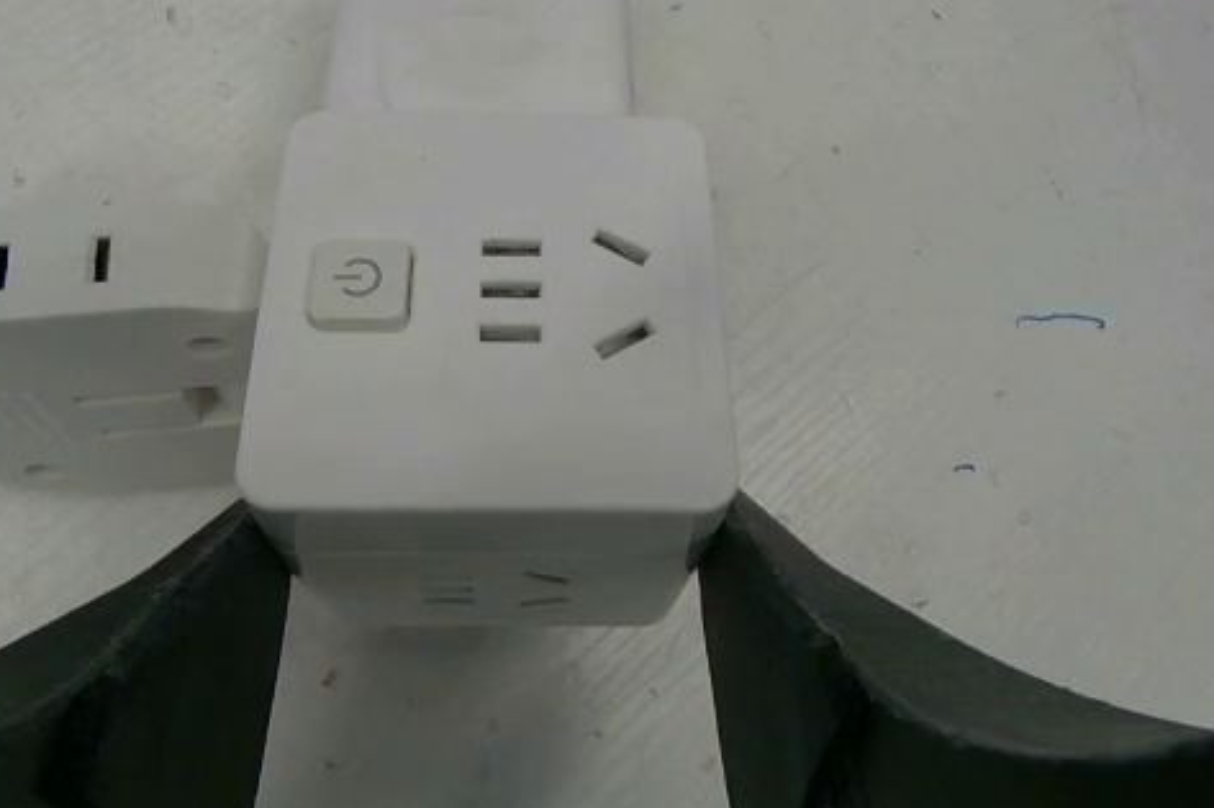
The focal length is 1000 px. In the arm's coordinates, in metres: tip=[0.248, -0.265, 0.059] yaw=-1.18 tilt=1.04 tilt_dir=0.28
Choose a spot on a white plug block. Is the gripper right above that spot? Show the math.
White plug block: pixel (504, 450)
Where the gripper would land: (502, 501)
Offset right in the picture ≈ -0.005 m
Offset up in the picture ≈ 0.005 m
Picture right, in the arm's axes = (cos(yaw), sin(yaw)) = (cos(-1.18), sin(-1.18)) = (0.381, -0.925)
Picture up, in the arm's axes = (-sin(yaw), cos(yaw)) = (0.925, 0.381)
Move = offset right × picture right + offset up × picture up = -0.005 × (0.381, -0.925) + 0.005 × (0.925, 0.381) = (0.003, 0.007) m
New position = tip + move = (0.248, -0.265) + (0.003, 0.007) = (0.251, -0.258) m
Length of the move = √(0.003² + 0.007²) = 0.008 m
Lined up (within 0.02 m)? 0.008 < 0.02, so yes
